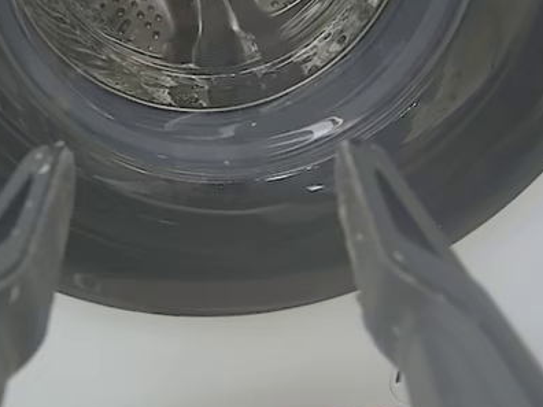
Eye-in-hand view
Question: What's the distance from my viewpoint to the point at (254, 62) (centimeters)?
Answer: 50

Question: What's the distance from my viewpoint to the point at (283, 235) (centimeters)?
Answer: 48

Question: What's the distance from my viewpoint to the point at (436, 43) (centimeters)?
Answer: 45

